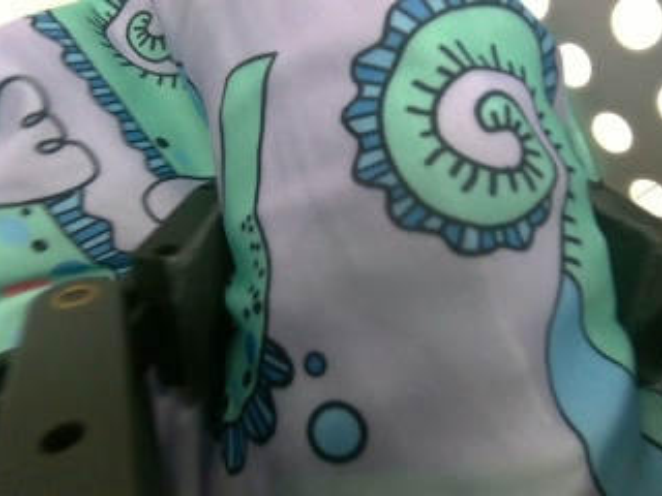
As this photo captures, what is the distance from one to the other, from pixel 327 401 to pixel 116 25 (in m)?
0.108

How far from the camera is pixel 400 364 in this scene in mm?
71

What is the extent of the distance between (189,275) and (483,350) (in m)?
0.051

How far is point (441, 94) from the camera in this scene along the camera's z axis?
73mm

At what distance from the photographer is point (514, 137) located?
7.4 centimetres

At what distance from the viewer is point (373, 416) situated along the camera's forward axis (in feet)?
0.233

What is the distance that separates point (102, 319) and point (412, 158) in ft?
0.178

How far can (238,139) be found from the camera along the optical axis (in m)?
0.084

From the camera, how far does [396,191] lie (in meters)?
0.072

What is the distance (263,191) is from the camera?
80mm

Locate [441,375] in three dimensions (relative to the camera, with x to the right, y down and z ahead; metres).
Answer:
(0.017, 0.020, 0.069)

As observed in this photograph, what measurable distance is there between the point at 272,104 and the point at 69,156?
0.202 feet

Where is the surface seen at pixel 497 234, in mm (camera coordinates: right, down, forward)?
(27, -2, 72)

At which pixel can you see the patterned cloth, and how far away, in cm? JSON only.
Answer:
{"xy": [383, 257], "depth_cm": 7.2}

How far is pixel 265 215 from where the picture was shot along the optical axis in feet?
0.261
